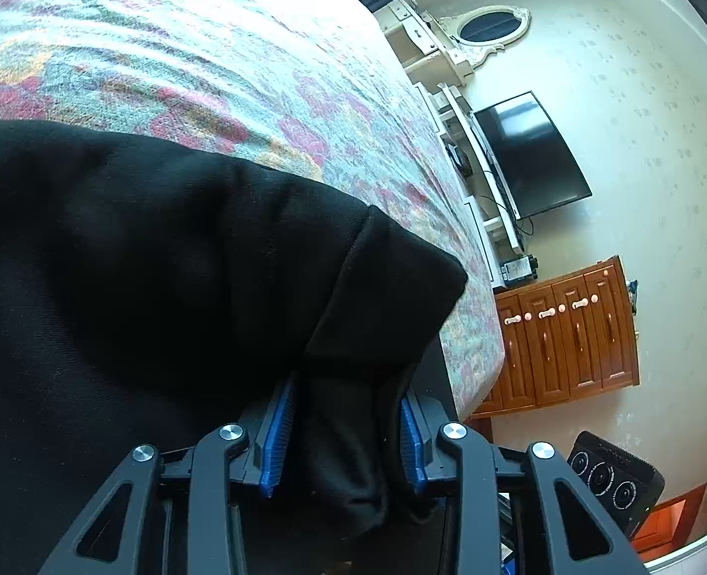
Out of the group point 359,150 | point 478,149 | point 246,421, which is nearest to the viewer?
point 246,421

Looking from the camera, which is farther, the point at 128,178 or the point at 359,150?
the point at 359,150

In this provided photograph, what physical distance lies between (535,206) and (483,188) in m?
0.360

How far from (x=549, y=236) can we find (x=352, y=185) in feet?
6.185

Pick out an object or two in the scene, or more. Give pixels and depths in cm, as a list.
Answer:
- dark television (535,155): 150.5 cm
- wooden cabinet (569,333): 123.2 cm

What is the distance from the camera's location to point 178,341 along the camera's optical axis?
9.0 cm

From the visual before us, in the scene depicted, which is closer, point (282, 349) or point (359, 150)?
point (282, 349)

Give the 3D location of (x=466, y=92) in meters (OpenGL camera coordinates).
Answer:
(0.936, 1.584, -1.974)

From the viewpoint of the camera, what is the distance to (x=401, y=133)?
519 millimetres

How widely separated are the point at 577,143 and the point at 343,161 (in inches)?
85.31

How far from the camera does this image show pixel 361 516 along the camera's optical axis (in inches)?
3.37

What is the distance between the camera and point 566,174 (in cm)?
138.0

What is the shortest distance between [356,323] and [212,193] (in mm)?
64

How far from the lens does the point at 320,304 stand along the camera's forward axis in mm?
96

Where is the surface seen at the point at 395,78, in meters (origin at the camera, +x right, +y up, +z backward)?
(0.126, 0.600, -0.716)

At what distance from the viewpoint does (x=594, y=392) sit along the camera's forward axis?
1107 mm

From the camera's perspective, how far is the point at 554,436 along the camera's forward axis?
1484 millimetres

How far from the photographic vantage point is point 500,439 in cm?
171.7
